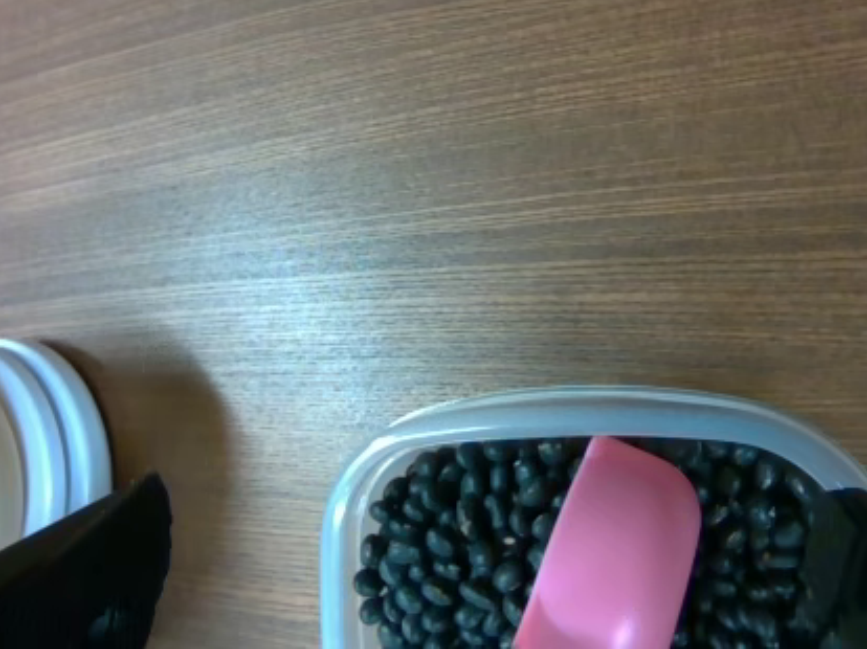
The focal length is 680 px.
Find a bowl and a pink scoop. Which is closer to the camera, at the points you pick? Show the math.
Bowl: at (556, 411), depth ≈ 18.7 cm
Pink scoop: at (612, 583), depth ≈ 16.6 cm
Depths: 16.6 < 18.7
Answer: pink scoop
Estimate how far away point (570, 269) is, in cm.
26.3
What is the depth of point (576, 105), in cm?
26.8
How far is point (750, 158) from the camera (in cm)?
24.2
